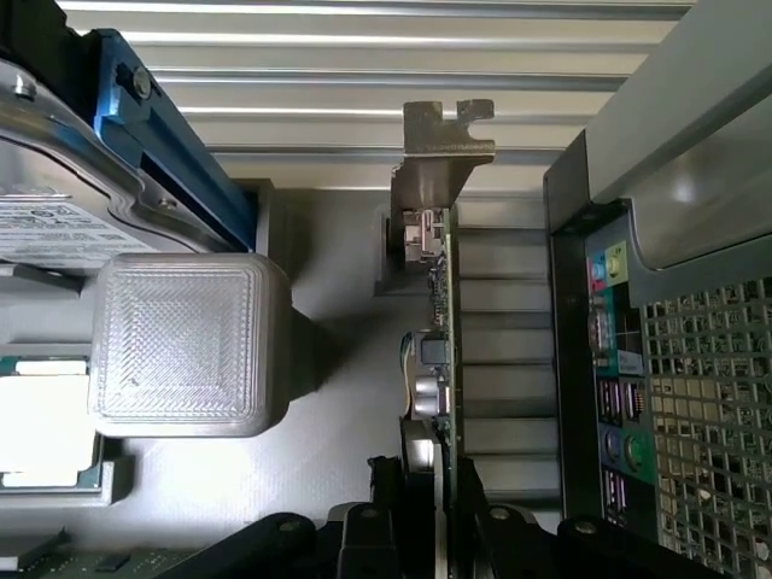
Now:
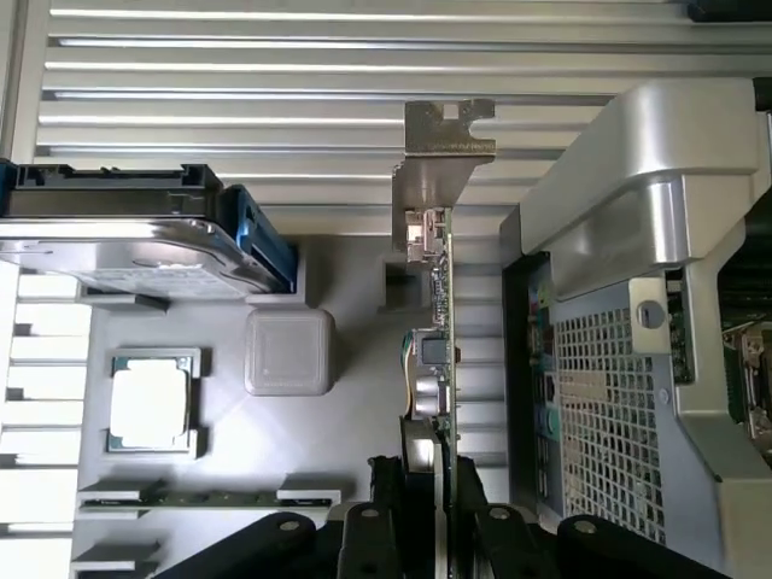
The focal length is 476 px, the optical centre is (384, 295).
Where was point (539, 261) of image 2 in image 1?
[608, 217]
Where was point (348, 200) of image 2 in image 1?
[334, 143]
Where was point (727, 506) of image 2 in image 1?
out of view
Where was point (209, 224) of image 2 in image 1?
[14, 73]
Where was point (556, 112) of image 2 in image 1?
[615, 28]
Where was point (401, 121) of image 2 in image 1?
[406, 38]
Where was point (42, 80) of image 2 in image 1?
out of view
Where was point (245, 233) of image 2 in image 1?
[112, 113]
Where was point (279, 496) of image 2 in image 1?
hidden
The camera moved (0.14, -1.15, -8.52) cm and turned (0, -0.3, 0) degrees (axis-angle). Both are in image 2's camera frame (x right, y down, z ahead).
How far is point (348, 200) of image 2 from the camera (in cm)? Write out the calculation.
Match in image 1: (334, 143)
Lens distortion: small
Corrected for the turn = (334, 143) rotated by (0, 0.3, 0) degrees = (337, 143)
Shift in y = 143 - 200 = -57 px
Pixels from centre = 143 - 295 = -152 px
Depth = (focal length × move down - pixels from centre × move ahead) / shift = (476 × (-1.15) - (-152) × (-8.52)) / (-57) = (-547.4 - 1295.04) / (-57) = -1842.44 / (-57) = 32.3 cm
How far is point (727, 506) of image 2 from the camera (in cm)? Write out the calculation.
Match in image 1: out of view, so can't triangulate
Estimated depth ≈ 12.7 cm
